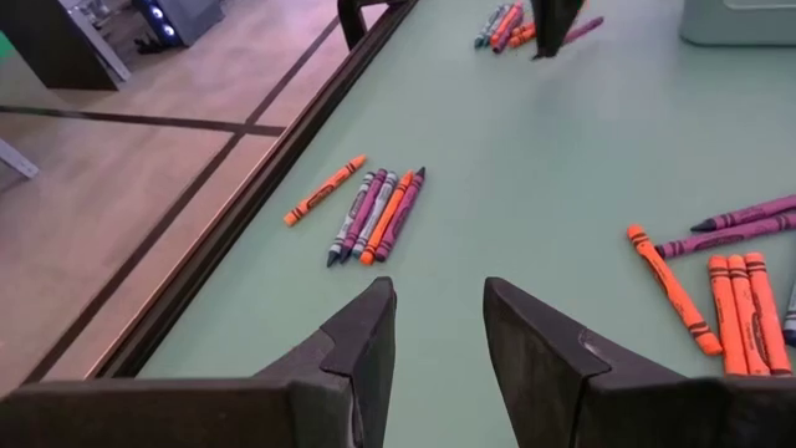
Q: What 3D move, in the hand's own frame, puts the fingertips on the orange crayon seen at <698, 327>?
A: right by 148 mm, down by 68 mm, forward by 86 mm
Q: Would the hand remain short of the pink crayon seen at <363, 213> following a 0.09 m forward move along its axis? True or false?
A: true
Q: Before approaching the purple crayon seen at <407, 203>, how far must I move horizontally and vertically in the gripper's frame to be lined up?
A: left by 7 mm, down by 36 mm
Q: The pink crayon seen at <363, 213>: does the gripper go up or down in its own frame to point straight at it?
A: down
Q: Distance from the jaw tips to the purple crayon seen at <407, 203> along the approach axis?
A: 211 mm
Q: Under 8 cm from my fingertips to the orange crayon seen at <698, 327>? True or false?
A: false
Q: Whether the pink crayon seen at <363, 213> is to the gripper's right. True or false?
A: false
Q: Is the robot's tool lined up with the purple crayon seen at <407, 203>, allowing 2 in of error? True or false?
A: true
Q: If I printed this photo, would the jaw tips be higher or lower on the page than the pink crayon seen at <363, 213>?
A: lower
